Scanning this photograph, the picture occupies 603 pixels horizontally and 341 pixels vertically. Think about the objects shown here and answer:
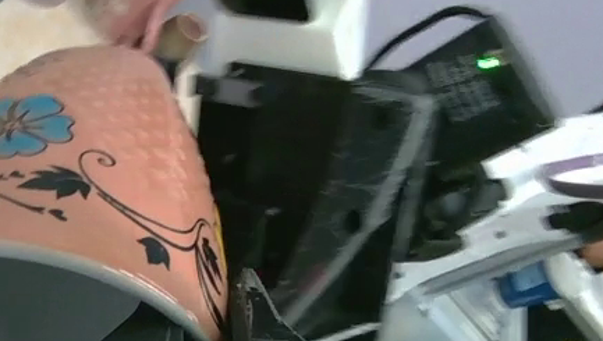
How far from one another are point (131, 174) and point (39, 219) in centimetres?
2.3

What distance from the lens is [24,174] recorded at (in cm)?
9.8

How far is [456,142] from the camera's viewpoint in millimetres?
268

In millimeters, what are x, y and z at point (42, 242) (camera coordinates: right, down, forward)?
(-40, 11, 87)

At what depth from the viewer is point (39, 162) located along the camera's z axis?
0.336 ft

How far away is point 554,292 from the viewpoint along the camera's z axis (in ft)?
4.189

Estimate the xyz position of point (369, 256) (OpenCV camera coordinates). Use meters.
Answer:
(0.021, 0.028, 0.201)

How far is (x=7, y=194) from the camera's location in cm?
9.3

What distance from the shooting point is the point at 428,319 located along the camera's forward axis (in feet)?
3.302

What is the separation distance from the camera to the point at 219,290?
0.115 metres

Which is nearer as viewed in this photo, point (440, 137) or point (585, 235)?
point (440, 137)

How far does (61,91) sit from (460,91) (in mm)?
179

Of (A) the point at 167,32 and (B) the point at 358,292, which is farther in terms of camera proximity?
(A) the point at 167,32

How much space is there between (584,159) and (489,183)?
4.49 inches

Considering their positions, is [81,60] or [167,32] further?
[167,32]

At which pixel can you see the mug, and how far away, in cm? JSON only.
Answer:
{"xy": [25, 184], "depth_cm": 9.6}

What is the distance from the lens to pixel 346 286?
0.203 meters

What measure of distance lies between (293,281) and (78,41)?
61.6 cm
